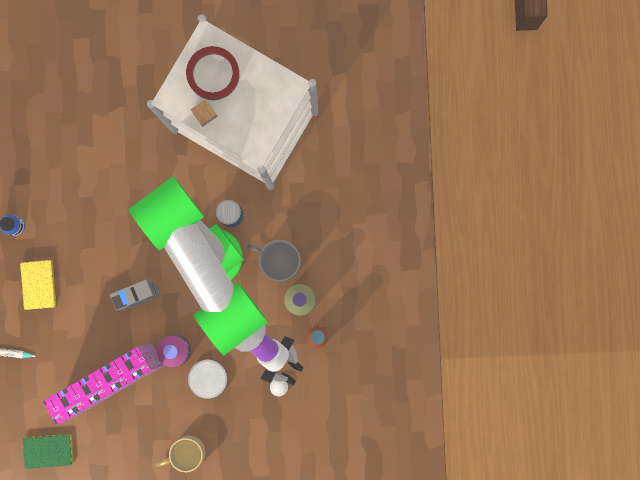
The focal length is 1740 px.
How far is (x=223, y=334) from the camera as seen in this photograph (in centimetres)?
329.5

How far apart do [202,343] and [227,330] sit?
0.550 m

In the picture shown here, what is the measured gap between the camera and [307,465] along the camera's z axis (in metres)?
3.824

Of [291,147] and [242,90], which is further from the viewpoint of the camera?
[291,147]

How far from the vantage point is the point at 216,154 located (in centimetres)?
384.2

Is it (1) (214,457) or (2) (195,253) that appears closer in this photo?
(2) (195,253)

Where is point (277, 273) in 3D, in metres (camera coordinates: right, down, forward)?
(-0.094, 0.074, 3.836)

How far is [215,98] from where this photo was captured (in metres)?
3.317

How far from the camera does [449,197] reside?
14.954 ft

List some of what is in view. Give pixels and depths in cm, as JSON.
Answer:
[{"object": "can", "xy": [229, 213], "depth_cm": 371.1}, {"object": "mug", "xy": [185, 454], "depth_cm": 382.3}]

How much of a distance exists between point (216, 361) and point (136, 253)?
29.8 centimetres

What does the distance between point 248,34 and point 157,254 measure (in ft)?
1.729

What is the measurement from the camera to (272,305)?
3837 millimetres

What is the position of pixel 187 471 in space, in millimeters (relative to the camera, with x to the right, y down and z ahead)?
(-285, 497, 3744)

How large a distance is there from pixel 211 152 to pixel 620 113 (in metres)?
1.257

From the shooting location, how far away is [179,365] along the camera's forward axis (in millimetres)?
3834

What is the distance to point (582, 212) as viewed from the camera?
4.554 metres
